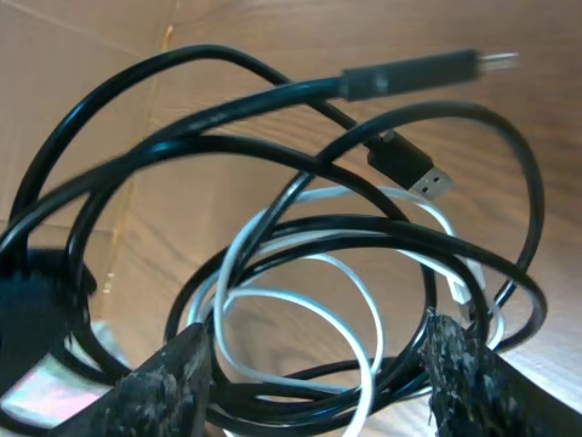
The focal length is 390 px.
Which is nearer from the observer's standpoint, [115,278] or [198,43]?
[198,43]

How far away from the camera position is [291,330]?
1.428 feet

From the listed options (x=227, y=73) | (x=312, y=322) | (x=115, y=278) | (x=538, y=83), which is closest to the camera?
(x=538, y=83)

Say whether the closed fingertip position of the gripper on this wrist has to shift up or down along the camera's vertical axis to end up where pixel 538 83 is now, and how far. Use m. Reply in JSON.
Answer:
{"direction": "up", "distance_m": 0.132}

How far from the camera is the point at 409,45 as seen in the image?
36.5cm

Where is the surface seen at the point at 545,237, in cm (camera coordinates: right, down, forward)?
(17.3, 1.3, 25.8)

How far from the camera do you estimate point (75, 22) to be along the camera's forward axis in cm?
75.2

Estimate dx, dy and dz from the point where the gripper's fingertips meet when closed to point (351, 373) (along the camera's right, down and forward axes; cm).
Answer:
(5.3, 11.0, 27.1)

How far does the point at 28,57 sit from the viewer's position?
727 millimetres

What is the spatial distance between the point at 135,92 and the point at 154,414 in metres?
0.89

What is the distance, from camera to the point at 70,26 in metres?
0.75

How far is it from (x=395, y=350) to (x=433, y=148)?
17.6 centimetres

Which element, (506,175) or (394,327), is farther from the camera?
(394,327)

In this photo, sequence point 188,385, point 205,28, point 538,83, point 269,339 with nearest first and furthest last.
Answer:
1. point 188,385
2. point 538,83
3. point 269,339
4. point 205,28

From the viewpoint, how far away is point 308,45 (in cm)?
48.0

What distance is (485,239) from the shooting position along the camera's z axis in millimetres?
288

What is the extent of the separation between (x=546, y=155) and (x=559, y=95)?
0.04 m

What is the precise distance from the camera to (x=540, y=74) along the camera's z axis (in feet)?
0.90

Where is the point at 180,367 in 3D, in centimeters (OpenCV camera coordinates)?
(-2.2, 3.0, 7.9)

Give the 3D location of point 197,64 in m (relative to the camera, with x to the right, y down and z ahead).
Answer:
(-0.170, -0.279, 0.721)

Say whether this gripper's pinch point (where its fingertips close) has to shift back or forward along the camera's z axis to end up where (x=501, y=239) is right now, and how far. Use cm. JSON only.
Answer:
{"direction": "forward", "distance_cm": 18.5}

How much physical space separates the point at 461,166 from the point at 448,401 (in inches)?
10.93

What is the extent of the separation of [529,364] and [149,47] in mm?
867

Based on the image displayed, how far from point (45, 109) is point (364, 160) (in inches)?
26.55

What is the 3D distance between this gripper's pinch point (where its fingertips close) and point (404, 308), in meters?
0.26

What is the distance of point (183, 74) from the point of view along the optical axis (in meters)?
0.76

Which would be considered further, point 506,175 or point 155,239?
point 155,239
